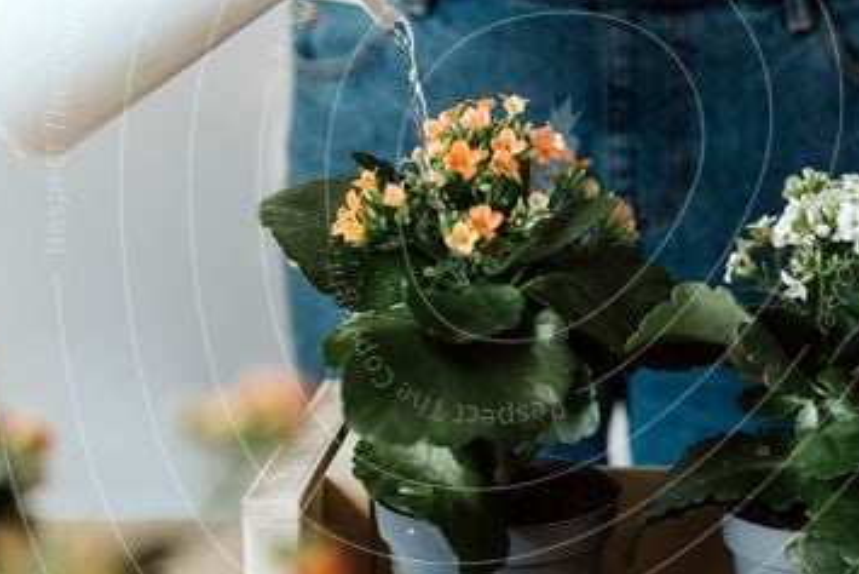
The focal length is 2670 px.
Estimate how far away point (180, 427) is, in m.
1.619
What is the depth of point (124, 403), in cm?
162.5
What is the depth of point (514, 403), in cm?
114.2
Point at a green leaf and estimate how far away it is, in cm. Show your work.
Position in the image: (451, 381)
Edges: (330, 366), (577, 388)
Size in the image = √((577 - 330)² + (388 - 366)²) = 248 px
Actual size ≈ 10.6 cm
Distance from the camera = focal length × actual size / size in the image = 2670 × 10.6 / 248 = 114.1 cm
